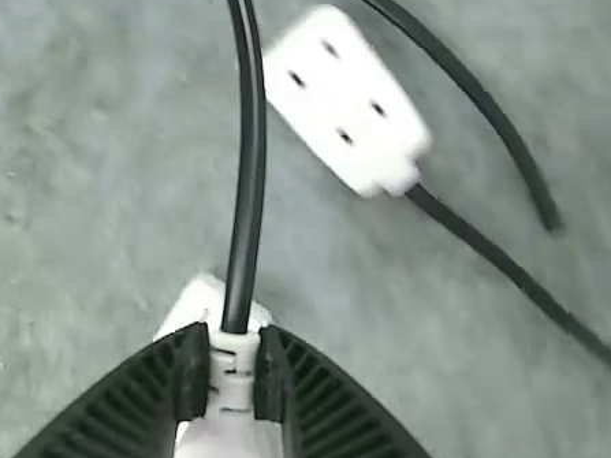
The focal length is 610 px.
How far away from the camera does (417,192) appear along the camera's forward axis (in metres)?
0.200

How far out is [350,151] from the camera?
0.585 feet

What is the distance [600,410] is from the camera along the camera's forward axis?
22.5 cm

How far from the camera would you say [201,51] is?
18.7 cm

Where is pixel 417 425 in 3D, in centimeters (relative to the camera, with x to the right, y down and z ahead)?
(4.0, 7.0, 21.9)

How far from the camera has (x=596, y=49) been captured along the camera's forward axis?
0.200 meters

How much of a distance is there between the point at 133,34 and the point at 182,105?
0.082 feet

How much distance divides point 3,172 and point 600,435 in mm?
224

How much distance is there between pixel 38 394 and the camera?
0.204 metres

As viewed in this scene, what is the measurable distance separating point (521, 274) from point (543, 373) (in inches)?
1.59

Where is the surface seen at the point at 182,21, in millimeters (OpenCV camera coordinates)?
(-37, -62, 185)

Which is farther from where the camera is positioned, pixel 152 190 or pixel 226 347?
pixel 152 190

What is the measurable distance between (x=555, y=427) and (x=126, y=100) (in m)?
0.185

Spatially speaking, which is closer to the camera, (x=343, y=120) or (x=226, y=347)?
(x=226, y=347)

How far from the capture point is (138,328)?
20.2cm

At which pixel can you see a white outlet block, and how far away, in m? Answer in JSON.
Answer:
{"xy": [347, 103], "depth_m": 0.174}

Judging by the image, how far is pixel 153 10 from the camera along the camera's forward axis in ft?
0.603
